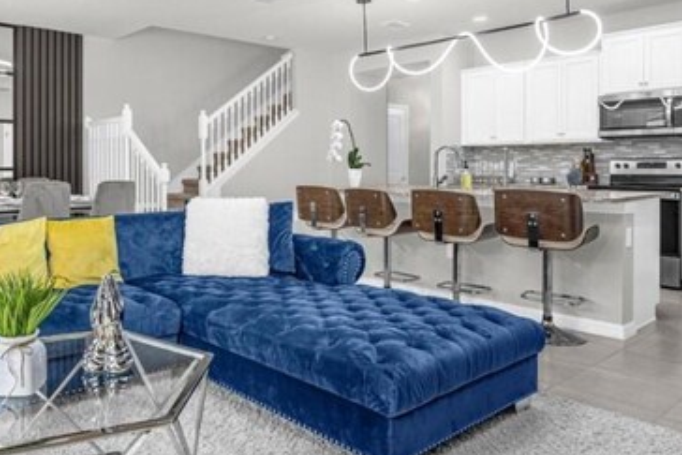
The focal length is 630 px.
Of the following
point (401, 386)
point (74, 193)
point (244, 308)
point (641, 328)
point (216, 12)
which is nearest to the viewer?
point (401, 386)

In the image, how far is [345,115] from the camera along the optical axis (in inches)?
374

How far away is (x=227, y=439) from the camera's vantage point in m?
2.61

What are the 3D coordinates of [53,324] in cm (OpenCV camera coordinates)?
(-131, 45, 274)

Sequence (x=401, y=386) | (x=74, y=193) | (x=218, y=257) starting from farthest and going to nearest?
(x=74, y=193) → (x=218, y=257) → (x=401, y=386)

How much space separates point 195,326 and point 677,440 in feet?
6.96

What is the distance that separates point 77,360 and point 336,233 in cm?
372

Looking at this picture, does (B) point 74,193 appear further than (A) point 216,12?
Yes

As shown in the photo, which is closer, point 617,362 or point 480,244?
point 617,362

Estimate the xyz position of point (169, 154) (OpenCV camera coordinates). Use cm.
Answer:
(-257, -109, 902)

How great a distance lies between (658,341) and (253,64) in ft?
24.5

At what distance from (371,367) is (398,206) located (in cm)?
355

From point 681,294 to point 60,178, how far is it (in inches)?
269

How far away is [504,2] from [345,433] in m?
5.44

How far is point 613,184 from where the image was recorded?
272 inches

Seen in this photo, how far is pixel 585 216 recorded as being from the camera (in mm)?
4542

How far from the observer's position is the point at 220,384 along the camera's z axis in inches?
119

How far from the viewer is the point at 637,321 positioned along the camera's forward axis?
4.63 m

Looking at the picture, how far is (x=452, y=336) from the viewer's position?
2.66m

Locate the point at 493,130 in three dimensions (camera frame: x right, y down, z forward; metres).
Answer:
(1.76, -1.17, 7.65)

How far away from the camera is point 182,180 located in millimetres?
8417

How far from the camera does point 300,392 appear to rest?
2.56 m

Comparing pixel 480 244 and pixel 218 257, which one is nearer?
pixel 218 257
